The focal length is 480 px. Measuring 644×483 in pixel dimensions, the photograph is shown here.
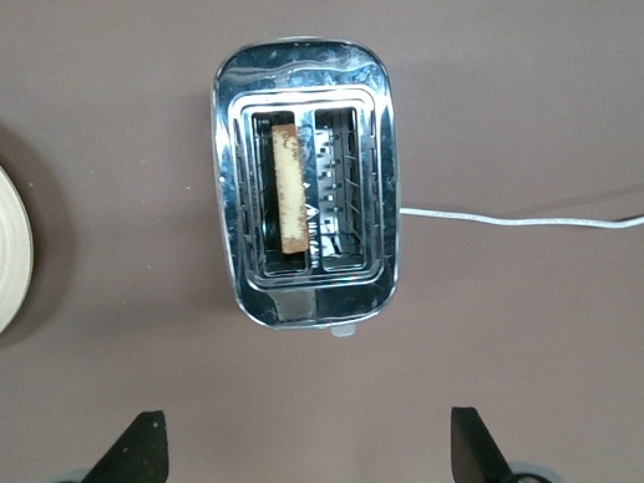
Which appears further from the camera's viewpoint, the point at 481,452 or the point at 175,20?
the point at 175,20

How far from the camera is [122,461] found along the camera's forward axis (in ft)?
0.400

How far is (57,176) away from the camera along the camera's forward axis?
57.3cm

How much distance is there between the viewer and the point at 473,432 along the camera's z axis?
12.7cm

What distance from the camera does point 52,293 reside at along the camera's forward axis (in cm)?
60.1

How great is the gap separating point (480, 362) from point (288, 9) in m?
0.510

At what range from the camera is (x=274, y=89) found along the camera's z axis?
1.273 ft

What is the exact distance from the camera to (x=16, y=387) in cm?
62.1

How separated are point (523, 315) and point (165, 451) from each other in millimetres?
585

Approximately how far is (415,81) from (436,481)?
21.68 inches

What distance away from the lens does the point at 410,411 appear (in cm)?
65.8

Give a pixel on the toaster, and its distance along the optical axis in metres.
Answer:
[309, 184], 0.414 metres

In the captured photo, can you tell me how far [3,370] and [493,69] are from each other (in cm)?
71.3

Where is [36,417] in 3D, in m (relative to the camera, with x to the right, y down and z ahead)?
(-0.366, 0.227, 0.629)

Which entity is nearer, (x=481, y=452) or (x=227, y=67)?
(x=481, y=452)

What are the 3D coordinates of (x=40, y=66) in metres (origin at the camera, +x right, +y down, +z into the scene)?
(-0.314, -0.196, 0.547)

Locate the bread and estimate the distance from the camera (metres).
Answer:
(292,206), 0.415 metres

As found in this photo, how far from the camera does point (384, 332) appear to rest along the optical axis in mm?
633

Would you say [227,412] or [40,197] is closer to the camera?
[40,197]
